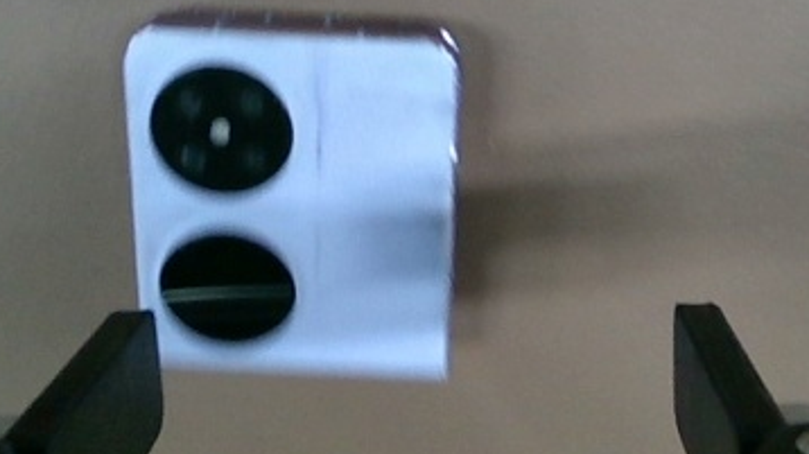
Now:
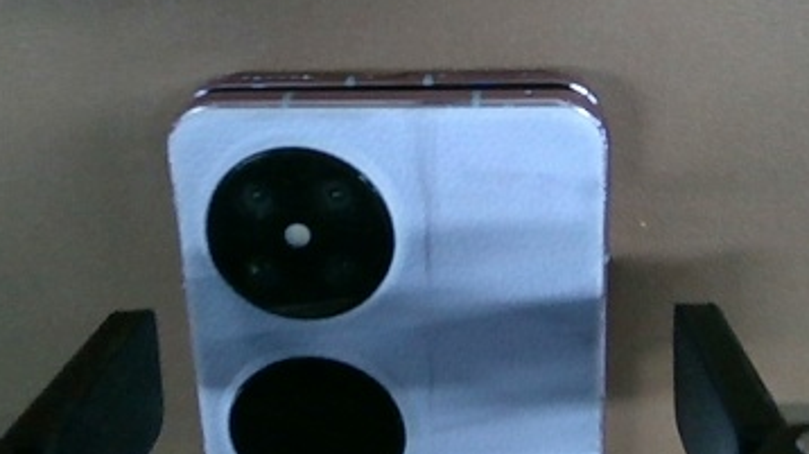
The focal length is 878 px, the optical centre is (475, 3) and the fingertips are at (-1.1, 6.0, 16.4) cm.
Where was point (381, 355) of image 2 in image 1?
[280, 230]
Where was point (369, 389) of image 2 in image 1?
[269, 256]
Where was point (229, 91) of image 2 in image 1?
[173, 19]
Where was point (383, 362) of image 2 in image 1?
[281, 235]
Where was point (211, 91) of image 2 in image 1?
[158, 18]
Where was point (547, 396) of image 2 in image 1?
[407, 271]
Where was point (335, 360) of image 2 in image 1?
[244, 232]
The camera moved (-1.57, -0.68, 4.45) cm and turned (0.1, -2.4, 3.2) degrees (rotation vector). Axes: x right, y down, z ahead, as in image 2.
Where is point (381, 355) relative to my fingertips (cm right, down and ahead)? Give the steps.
In image 1: (280, 230)
Lens distortion: small
Without the rotation = (280, 230) rotated by (-0.1, 2.4, -3.2) degrees = (331, 239)
Disparity in y = 239 − 355 = -116 px
Pixels from centre = 239 − 3 = 236 px
Depth = (focal length × move down − pixels from centre × move ahead) ÷ disparity = (878 × (-0.68) − 236 × 4.45) ÷ (-116) = (-597.04 − 1050.2) ÷ (-116) = -1647.24 ÷ (-116) = 14.2 cm
Right of the camera = (x − centre x) × depth ÷ focal length = (381 − 475) × 14.2 ÷ 878 = -1.5 cm
Down from the camera = (y − centre y) × depth ÷ focal length = (355 − 3) × 14.2 ÷ 878 = 5.7 cm
From the fingertips = (right, down, depth) − fingertips = (-1.5, 5.7, 14.2) − (-1.1, 6.0, 16.4) = (-0.4, -0.3, -2.2) cm
Between the fingers? yes
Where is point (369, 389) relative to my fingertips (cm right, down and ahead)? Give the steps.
In image 1: (269, 256)
Lens distortion: small
Without the rotation = (269, 256) rotated by (-0.1, 2.4, -3.2) degrees = (322, 265)
Disparity in y = 265 − 389 = -124 px
Pixels from centre = 265 − 3 = 262 px
Depth = (focal length × move down − pixels from centre × move ahead) ÷ disparity = (878 × (-0.68) − 262 × 4.45) ÷ (-124) = (-597.04 − 1165.9) ÷ (-124) = -1762.94 ÷ (-124) = 14.2 cm
Right of the camera = (x − centre x) × depth ÷ focal length = (369 − 475) × 14.2 ÷ 878 = -1.7 cm
Down from the camera = (y − centre y) × depth ÷ focal length = (389 − 3) × 14.2 ÷ 878 = 6.2 cm
From the fingertips = (right, down, depth) − fingertips = (-1.7, 6.2, 14.2) − (-1.1, 6.0, 16.4) = (-0.6, 0.2, -2.2) cm
Between the fingers? yes
